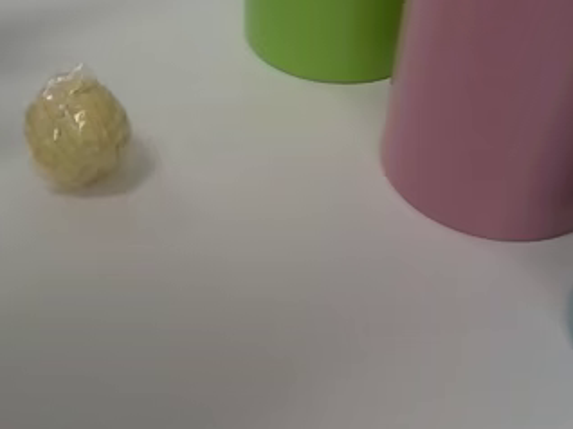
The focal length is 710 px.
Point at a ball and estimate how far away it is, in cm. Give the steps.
Pixel: (80, 132)
Edge pixels: (40, 170), (115, 95)
Size in pixels = √((115 − 40)² + (170 − 95)²) = 106 px
Physical size ≈ 6.4 cm
Distance from the camera = focal length × physical size ÷ size in pixels = 710 × 6.4 ÷ 106 = 42.9 cm
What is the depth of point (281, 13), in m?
0.513
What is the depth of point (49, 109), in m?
0.412
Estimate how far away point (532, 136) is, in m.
0.367
